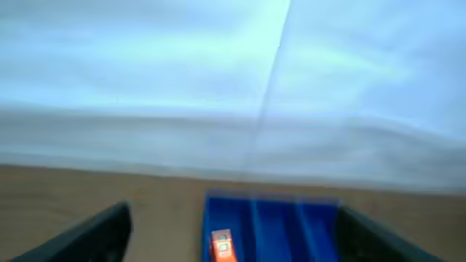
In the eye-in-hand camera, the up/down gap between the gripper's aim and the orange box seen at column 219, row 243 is 29.9 centimetres down.
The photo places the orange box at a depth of 42.8 centimetres.
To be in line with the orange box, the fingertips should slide 3.0 centimetres to the left.
